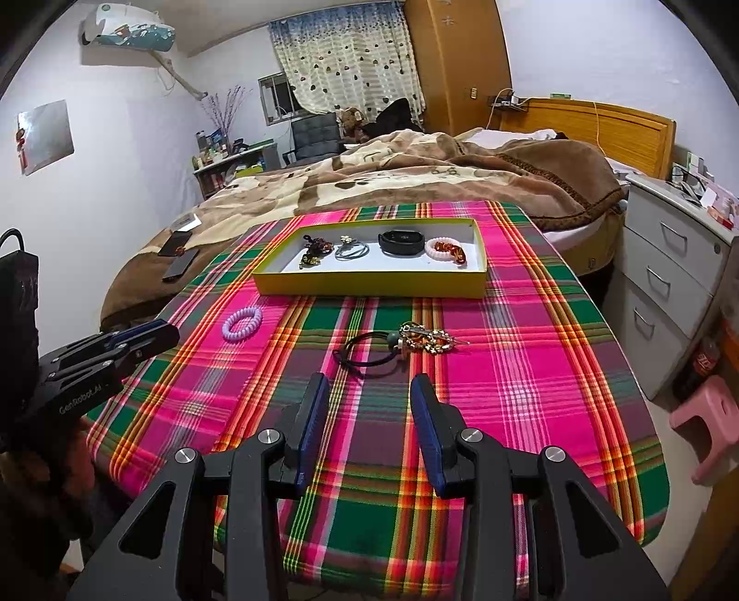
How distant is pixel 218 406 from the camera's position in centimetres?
22.1

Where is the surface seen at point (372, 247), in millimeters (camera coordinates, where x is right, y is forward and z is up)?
(8, 411, 92)

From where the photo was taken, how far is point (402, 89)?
209.1 cm

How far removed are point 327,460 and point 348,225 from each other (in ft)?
1.144

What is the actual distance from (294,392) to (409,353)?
0.342ft

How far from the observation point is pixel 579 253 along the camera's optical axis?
655mm

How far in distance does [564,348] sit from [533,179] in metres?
0.798

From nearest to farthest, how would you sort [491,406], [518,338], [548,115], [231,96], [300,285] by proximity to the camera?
[491,406]
[518,338]
[300,285]
[548,115]
[231,96]

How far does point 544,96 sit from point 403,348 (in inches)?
77.39

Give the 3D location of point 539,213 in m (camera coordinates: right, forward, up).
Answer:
(0.463, 0.633, 0.259)

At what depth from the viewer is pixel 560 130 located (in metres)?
1.072

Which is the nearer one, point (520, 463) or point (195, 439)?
point (520, 463)

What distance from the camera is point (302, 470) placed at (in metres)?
0.069

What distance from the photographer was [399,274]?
28.9 centimetres

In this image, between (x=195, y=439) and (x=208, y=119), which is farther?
(x=208, y=119)

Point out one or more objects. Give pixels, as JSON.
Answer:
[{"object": "black elastic cord", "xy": [370, 355]}]

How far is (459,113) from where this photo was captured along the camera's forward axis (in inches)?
64.55

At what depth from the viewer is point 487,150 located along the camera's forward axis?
3.750 ft
